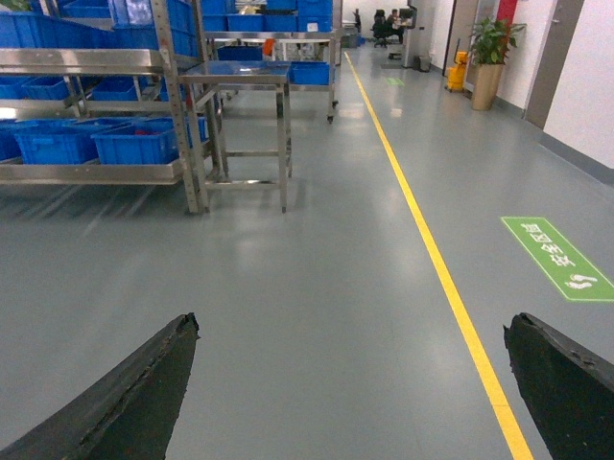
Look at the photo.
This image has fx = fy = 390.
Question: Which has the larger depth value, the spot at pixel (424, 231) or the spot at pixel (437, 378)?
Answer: The spot at pixel (424, 231).

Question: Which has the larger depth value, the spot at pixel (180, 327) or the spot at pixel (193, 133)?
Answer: The spot at pixel (193, 133).

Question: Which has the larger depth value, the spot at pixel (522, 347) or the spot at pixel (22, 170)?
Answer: The spot at pixel (22, 170).

